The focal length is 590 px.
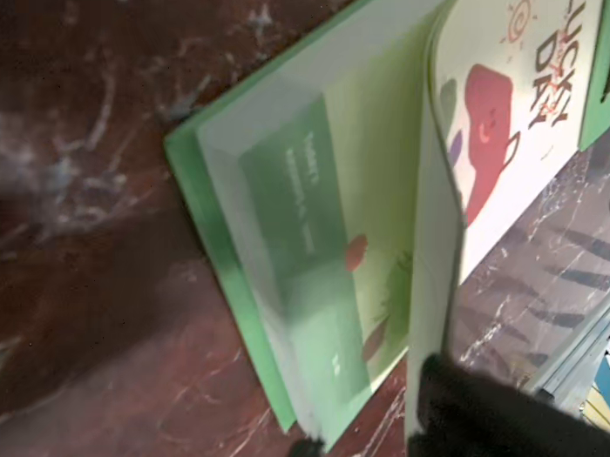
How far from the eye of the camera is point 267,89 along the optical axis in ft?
0.305

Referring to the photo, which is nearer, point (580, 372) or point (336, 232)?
point (336, 232)

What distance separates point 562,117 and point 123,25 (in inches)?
5.41

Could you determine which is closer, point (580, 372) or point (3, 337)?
point (3, 337)

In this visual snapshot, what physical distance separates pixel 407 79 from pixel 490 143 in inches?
1.91

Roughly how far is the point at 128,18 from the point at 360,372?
0.301 ft

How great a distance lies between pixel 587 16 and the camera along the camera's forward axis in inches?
5.88

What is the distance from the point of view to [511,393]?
84 mm

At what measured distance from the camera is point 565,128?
0.576 ft

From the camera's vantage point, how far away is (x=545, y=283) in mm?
312

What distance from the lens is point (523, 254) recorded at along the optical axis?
26.0cm

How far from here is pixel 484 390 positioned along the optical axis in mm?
86

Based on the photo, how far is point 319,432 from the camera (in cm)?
14.2

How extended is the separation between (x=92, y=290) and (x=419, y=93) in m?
0.063

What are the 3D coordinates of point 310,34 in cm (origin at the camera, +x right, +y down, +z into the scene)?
(0.1, -3.3, 10.1)

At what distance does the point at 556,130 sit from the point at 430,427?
110mm

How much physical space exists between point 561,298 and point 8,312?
0.336 meters

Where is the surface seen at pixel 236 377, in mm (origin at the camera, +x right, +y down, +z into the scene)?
(-14, 29, 136)

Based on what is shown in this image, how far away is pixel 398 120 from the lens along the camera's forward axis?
0.105m

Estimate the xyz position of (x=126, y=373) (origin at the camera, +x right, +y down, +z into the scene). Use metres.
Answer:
(-0.030, 0.022, 0.110)
